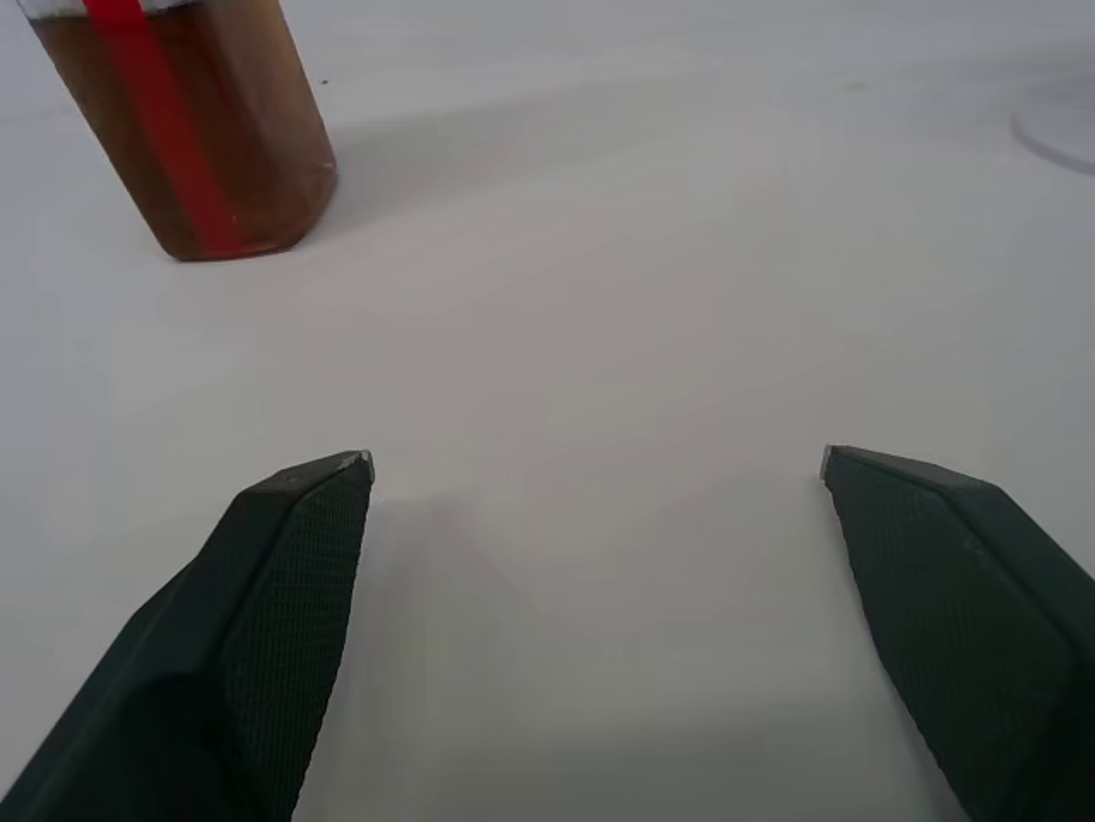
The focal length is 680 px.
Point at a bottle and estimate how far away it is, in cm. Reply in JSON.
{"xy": [192, 93], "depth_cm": 15.4}
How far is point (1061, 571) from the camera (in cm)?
6.3
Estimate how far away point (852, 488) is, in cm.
9.5
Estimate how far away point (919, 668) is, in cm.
7.7
